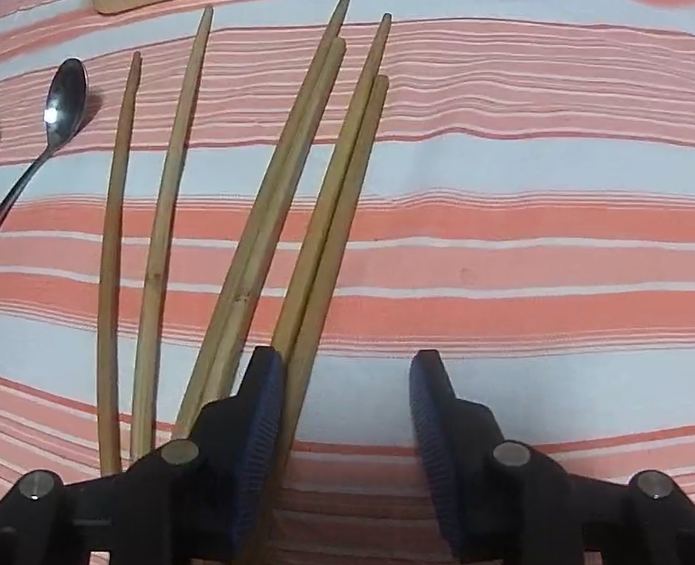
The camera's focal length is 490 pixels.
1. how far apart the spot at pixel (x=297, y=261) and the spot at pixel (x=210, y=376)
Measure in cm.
4.5
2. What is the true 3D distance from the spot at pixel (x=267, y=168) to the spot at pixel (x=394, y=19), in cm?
10.7
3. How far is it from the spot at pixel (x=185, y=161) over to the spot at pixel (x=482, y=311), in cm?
12.4
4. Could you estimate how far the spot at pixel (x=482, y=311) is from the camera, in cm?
13.4
